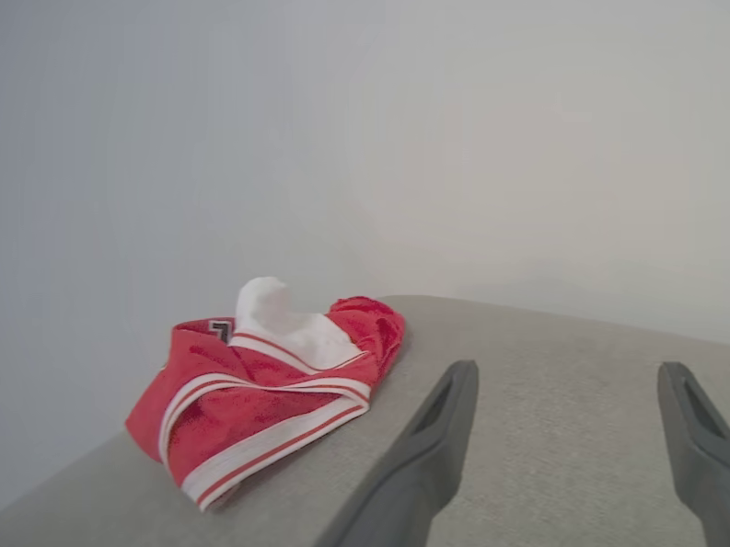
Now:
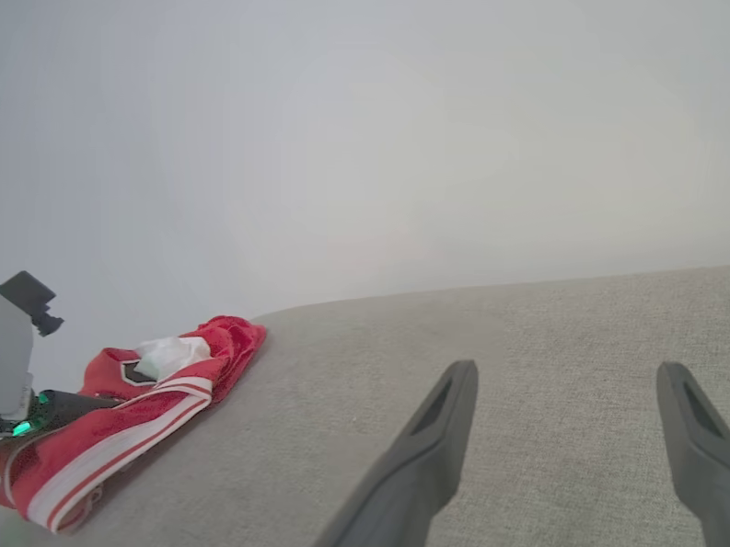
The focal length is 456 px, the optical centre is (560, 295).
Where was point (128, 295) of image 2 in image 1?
[255, 241]
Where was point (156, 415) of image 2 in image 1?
[312, 408]
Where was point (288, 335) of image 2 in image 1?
[429, 341]
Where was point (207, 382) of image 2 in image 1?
[363, 387]
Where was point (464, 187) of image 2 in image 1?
[616, 225]
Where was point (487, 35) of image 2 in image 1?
[694, 87]
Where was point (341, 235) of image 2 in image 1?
[472, 237]
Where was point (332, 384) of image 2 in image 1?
[491, 423]
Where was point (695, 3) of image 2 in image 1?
out of view
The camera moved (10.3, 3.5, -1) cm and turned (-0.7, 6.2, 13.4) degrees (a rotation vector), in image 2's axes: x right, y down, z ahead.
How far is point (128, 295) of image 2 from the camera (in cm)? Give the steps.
Same point in image 1: (255, 241)
Lens distortion: too large to triangulate
Depth ~ 80.6 cm
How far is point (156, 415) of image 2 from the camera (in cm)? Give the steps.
Same point in image 1: (312, 408)
Lens distortion: too large to triangulate
Depth ~ 32.6 cm
